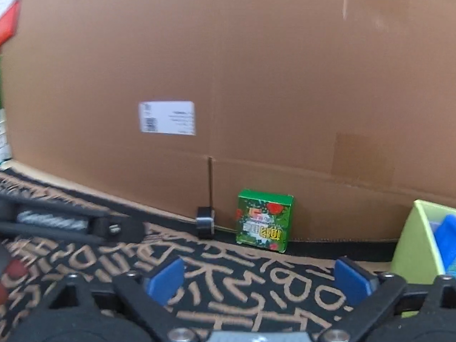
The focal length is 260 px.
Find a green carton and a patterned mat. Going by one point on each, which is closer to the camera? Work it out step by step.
Green carton: at (265, 221), depth ≈ 30.2 cm
Patterned mat: at (243, 306), depth ≈ 25.3 cm
Compare the depths: 25.3 < 30.2
Closer to the camera: patterned mat
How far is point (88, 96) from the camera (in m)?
0.307
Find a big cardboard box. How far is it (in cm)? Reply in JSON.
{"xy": [275, 71], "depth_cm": 24.5}
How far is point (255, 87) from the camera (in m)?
0.257
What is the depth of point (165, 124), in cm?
29.7
